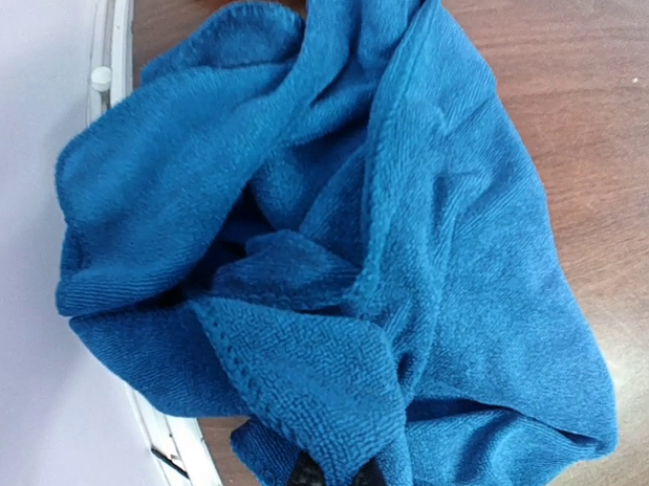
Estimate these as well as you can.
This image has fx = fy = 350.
How far back from the lens is the point at (259, 61)? No need to be exact. Spell it out.
five inches

Who is nearer to the camera, the point at (546, 467) or the point at (224, 316)?
the point at (224, 316)

For this image, determine the depth of the point at (181, 357). No need to be exact. Spell it out.
four inches

depth of the point at (134, 345)
No need to be exact. Spell it out.
four inches

So is the point at (515, 441) further from the camera than 10 inches, would you say?
no

Find the distance between the point at (181, 175) and the camera. No need to be exact. Spell it out.
four inches

